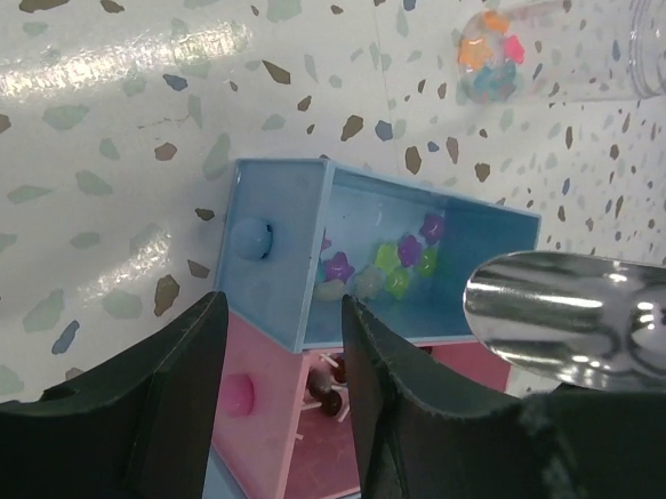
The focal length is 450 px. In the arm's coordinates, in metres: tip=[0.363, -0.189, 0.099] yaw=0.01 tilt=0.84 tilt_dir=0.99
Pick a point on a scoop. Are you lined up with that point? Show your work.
Scoop: pixel (563, 316)
Spot straight below the gripper: (195, 251)
Offset right in the image ≈ 0.133 m
Offset up in the image ≈ -0.023 m
Image right, in the arm's axes = (cos(yaw), sin(yaw)) = (cos(0.01), sin(0.01)) = (1.000, 0.010)
Image up, in the arm's axes = (-sin(yaw), cos(yaw)) = (-0.010, 1.000)
Move = offset right × image right + offset up × image up = 0.133 × (1.000, 0.010) + (-0.023) × (-0.010, 1.000) = (0.133, -0.022) m
Target = tip + move = (0.363, -0.189) + (0.133, -0.022) = (0.496, -0.211) m
Length of the move = √(0.133² + (-0.022)²) = 0.135 m
Lined up (within 0.02 m)? 0.135 ≥ 0.02, so no
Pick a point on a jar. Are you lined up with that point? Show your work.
Jar: pixel (529, 48)
Spot straight below the gripper: (195, 251)
Offset right in the image ≈ 0.194 m
Offset up in the image ≈ 0.112 m
Image right, in the arm's axes = (cos(yaw), sin(yaw)) = (cos(0.01), sin(0.01)) = (1.000, 0.010)
Image up, in the arm's axes = (-sin(yaw), cos(yaw)) = (-0.010, 1.000)
Move = offset right × image right + offset up × image up = 0.194 × (1.000, 0.010) + 0.112 × (-0.010, 1.000) = (0.193, 0.114) m
Target = tip + move = (0.363, -0.189) + (0.193, 0.114) = (0.556, -0.075) m
Length of the move = √(0.193² + 0.114²) = 0.224 m
Lined up (within 0.02 m)? 0.224 ≥ 0.02, so no
